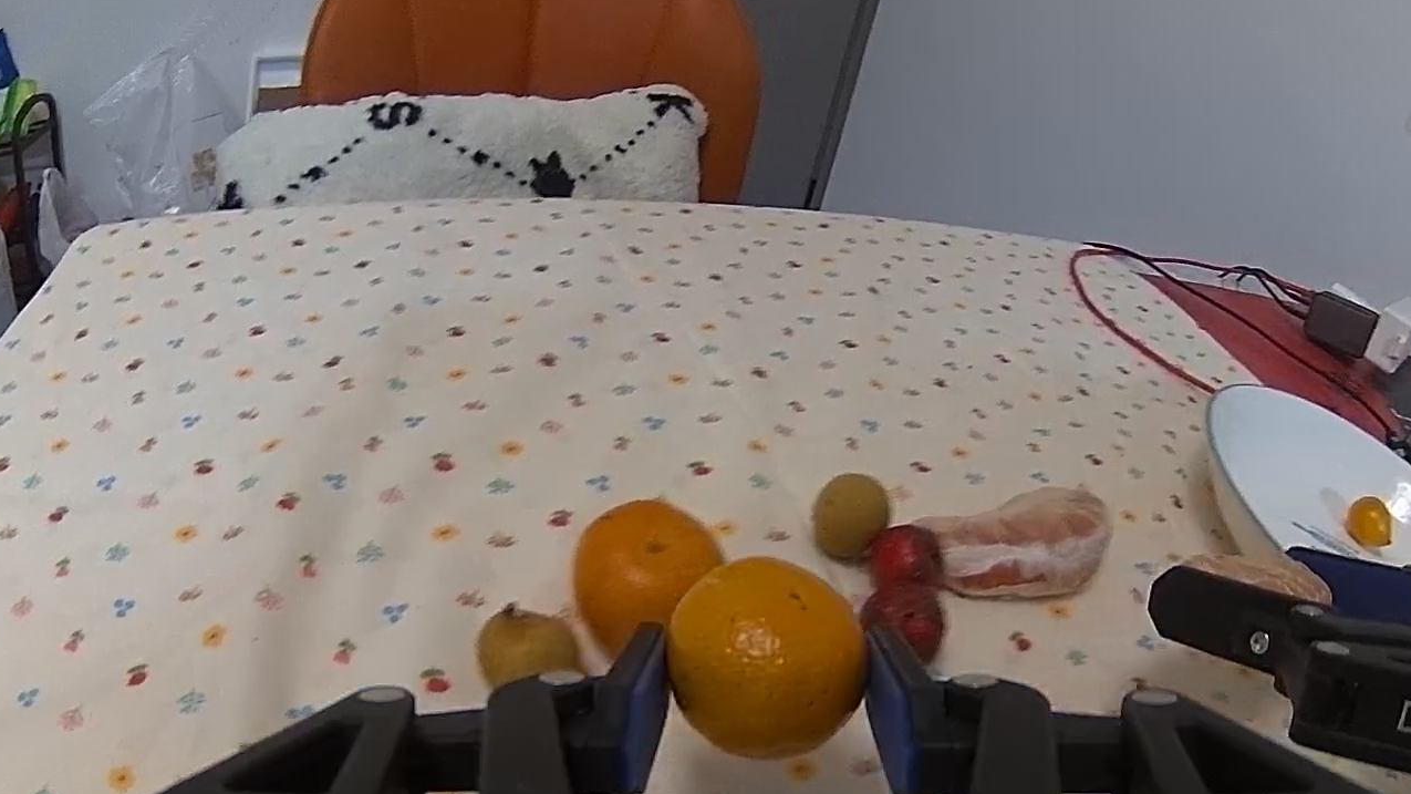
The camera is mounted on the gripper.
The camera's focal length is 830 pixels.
Give your best guess for how wide the green-brown fruit at 852,516 is. Roughly is fine. -> 1 inch.
Which is nearer to us in this shot, the green-brown fruit at 852,516 or the small brown fruit at 526,646? -> The small brown fruit.
Estimate how far from the lens the table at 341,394 is. Roughly is fine. -> 11 inches.
